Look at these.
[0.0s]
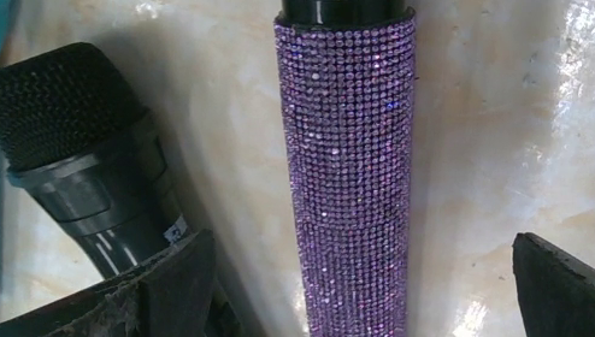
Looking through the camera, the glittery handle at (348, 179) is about 156 millimeters away.
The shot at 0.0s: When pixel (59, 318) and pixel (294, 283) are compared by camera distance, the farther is pixel (294, 283).
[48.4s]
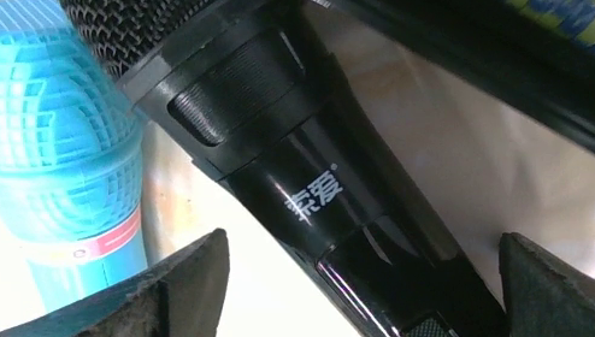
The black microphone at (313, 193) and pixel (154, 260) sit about 116 millimeters from each other.
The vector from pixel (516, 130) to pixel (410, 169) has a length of 32 millimeters.
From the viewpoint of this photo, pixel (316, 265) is 119 millimeters away.
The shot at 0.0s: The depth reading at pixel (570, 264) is 107 millimeters.
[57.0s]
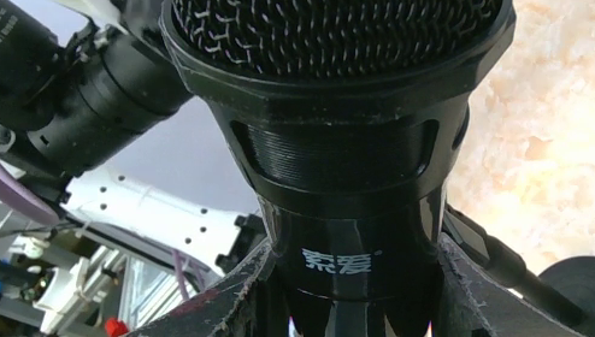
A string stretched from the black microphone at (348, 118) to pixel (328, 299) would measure 50 millimeters.
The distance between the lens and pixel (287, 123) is 82 millimeters.
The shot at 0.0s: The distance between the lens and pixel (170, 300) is 119 millimeters.
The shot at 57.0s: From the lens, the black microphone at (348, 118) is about 79 millimeters away.
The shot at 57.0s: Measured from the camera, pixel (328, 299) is 113 millimeters away.
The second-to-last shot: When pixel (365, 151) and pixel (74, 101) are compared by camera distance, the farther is pixel (74, 101).
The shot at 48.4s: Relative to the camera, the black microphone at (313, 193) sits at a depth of 112 millimeters.
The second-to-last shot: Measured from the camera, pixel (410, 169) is 146 millimeters away.
